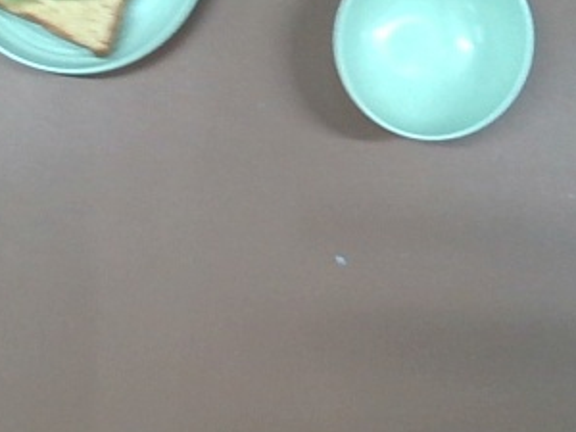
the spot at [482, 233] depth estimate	59.0cm
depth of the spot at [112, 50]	54.3cm
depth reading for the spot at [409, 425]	59.9cm
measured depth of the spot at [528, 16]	52.4cm
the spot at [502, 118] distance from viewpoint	58.2cm
